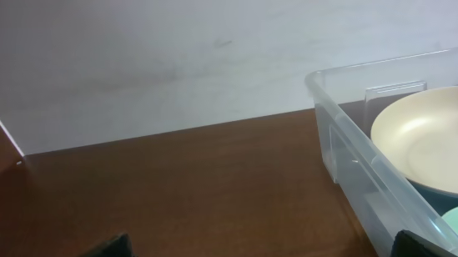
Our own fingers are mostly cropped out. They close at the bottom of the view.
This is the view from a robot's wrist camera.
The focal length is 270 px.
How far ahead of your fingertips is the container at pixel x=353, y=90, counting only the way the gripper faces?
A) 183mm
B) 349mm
B)
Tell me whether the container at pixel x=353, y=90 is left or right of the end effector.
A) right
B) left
A)
